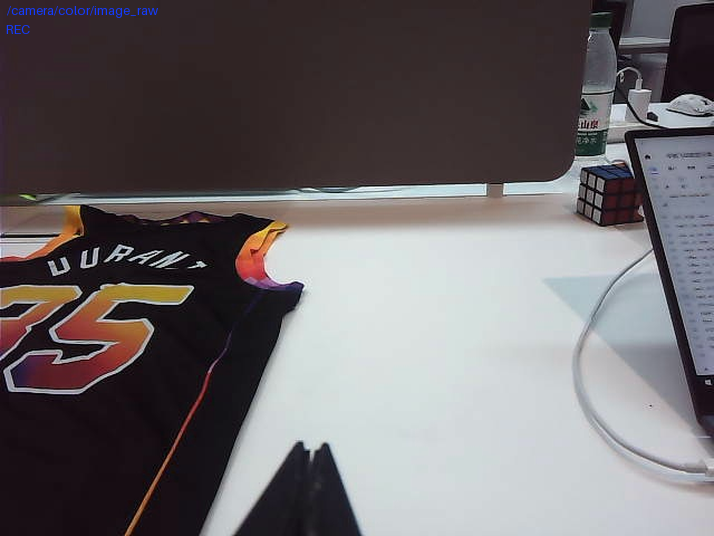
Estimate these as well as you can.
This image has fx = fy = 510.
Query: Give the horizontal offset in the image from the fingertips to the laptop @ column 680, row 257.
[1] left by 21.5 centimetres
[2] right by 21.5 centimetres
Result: [2] right by 21.5 centimetres
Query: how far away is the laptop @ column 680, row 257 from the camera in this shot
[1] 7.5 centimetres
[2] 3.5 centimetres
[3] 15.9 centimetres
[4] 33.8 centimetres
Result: [4] 33.8 centimetres
